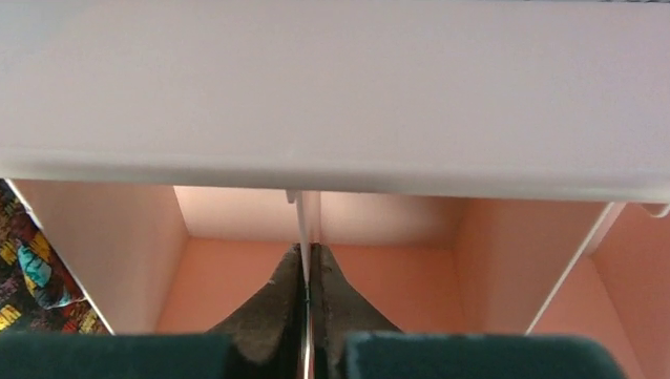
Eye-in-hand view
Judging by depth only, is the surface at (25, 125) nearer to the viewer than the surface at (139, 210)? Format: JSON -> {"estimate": true}
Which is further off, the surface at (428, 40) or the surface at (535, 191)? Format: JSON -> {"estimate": "surface at (428, 40)"}
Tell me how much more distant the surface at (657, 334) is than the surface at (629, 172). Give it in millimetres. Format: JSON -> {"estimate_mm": 100}
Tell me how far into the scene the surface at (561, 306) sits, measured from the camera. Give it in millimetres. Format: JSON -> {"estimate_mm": 198}
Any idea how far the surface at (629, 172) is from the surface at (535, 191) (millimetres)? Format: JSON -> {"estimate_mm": 15}
